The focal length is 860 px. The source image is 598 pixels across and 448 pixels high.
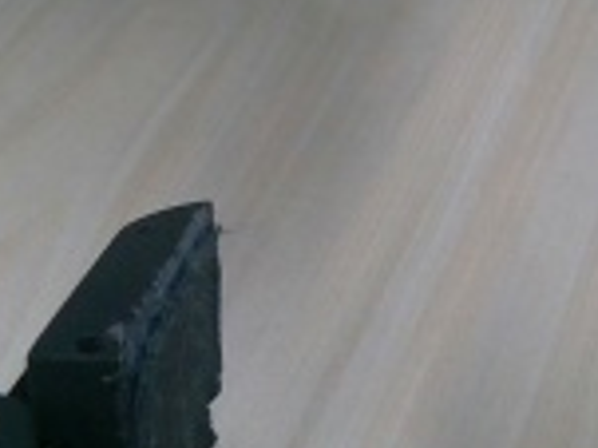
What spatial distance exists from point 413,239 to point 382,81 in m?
0.054

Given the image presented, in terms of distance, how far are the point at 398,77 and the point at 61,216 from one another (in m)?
0.099

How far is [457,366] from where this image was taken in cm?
19.2

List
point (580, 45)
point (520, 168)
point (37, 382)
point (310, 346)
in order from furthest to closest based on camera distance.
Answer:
point (580, 45), point (520, 168), point (310, 346), point (37, 382)

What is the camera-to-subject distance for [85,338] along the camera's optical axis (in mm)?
76

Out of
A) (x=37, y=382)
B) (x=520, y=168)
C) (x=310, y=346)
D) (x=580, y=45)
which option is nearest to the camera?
(x=37, y=382)

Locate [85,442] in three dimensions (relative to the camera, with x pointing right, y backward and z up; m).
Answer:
(-0.018, -0.074, -0.018)

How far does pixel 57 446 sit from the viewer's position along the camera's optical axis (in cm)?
7.4

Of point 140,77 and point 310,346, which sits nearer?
point 310,346

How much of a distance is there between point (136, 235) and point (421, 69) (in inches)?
6.38

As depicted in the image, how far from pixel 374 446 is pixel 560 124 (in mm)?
101

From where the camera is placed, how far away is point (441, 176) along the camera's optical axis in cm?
22.2

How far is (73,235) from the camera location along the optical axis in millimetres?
226

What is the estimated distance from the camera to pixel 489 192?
217mm

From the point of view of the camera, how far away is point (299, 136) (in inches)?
9.25

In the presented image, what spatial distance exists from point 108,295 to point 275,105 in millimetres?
164

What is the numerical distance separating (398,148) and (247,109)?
1.77 inches

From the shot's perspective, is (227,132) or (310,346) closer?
(310,346)

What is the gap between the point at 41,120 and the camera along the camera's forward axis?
0.820ft

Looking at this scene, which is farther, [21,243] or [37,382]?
[21,243]

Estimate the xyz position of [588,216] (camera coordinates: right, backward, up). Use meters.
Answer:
(0.072, -0.210, 0.002)

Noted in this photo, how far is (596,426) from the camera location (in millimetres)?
180

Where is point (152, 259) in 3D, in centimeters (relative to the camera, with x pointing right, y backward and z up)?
(-1.5, -9.1, -0.4)
